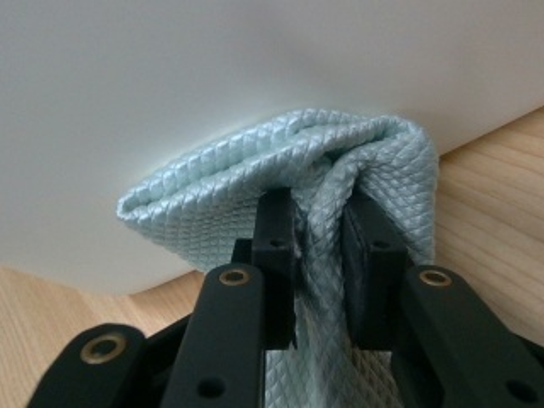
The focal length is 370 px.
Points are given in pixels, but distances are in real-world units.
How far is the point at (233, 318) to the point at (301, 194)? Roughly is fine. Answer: 0.04 meters
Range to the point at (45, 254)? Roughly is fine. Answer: 0.11 meters
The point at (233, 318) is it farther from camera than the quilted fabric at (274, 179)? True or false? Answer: False
